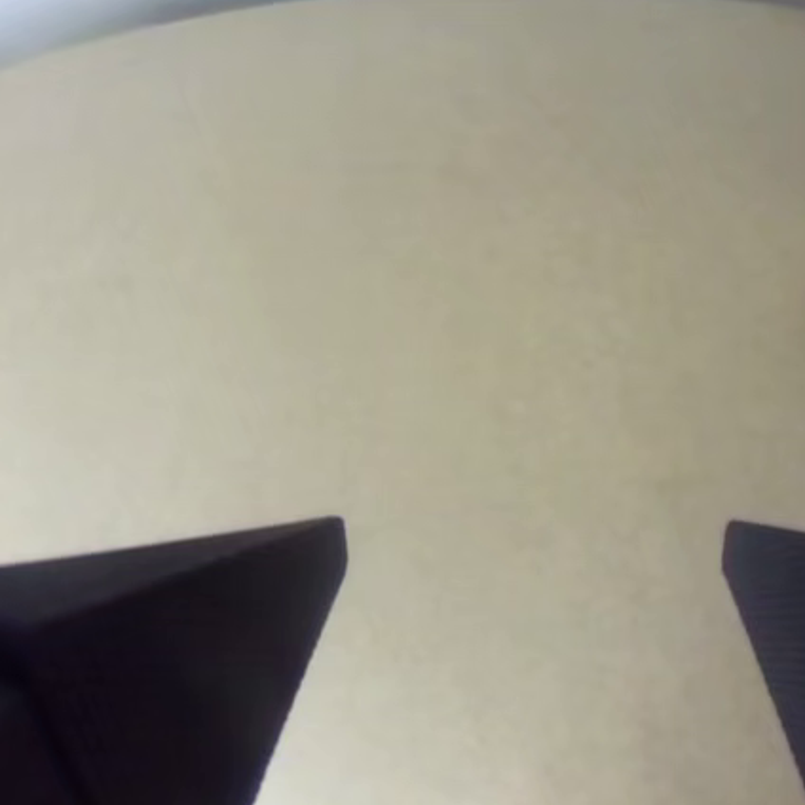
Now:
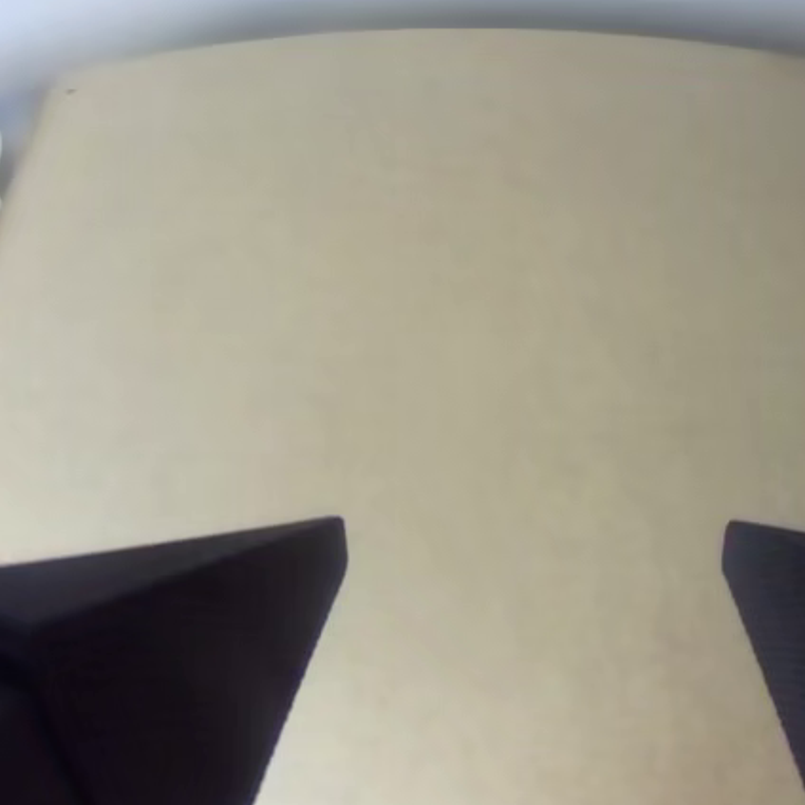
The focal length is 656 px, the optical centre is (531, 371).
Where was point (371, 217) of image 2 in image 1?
[296, 228]
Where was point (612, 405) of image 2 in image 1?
[583, 452]
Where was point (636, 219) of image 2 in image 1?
[613, 214]
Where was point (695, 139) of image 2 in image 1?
[684, 110]
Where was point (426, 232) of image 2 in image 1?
[360, 243]
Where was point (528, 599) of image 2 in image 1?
[488, 684]
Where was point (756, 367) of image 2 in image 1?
[756, 394]
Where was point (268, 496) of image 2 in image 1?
hidden
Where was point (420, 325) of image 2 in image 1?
[354, 362]
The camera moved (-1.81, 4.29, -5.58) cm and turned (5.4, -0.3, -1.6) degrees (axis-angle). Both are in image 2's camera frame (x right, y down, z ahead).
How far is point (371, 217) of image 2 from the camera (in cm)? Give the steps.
Same point in image 1: (296, 228)
Lens distortion: too large to triangulate
Depth ~ 35.3 cm
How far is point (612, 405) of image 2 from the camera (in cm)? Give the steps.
Same point in image 1: (583, 452)
Lens distortion: small
Without the rotation = (583, 452) rotated by (-5.4, 0.3, 1.6) degrees = (584, 517)
Disparity in y = 517 - 405 = 112 px
Pixels from centre = 517 - 371 = 146 px
Depth = (focal length * move down - pixels from centre * move ahead) / disparity = (656 * 4.29 - 146 * (-5.58)) / 112 = (2814.24 - (-814.68)) / 112 = 3628.92 / 112 = 32.4 cm
